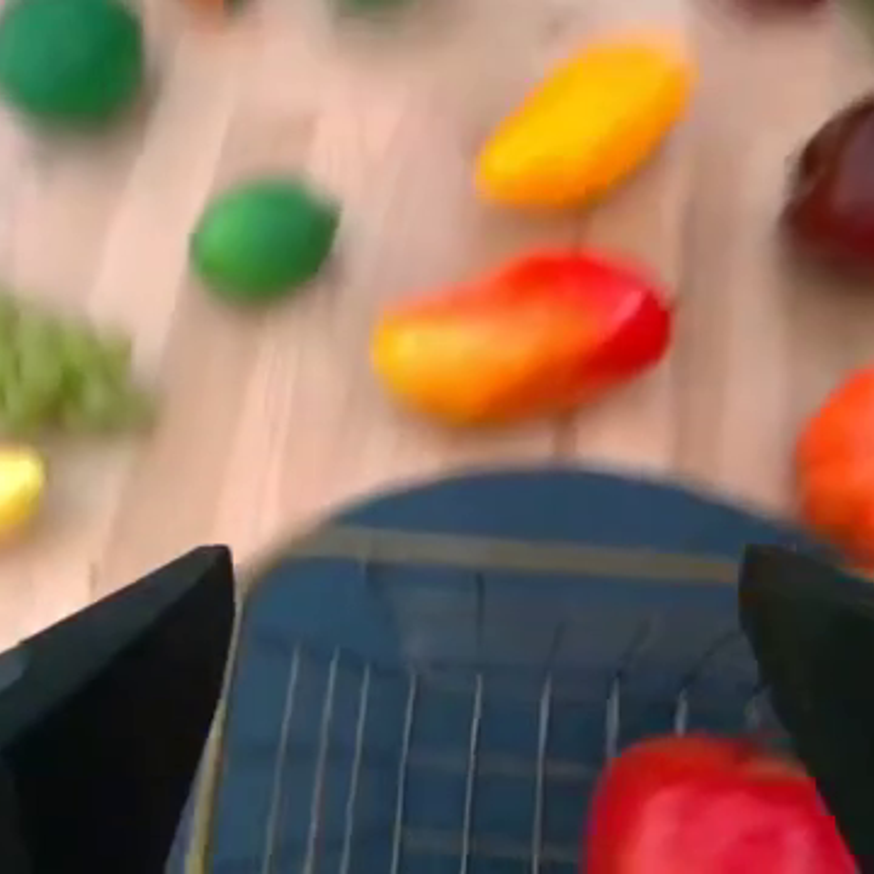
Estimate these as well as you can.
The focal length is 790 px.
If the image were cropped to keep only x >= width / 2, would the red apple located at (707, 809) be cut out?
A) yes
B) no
B)
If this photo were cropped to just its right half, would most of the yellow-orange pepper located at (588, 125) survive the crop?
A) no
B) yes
B)
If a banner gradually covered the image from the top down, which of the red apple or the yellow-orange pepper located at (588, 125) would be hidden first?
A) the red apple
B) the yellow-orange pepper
B)
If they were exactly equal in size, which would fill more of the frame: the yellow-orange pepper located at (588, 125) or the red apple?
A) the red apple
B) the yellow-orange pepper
A)
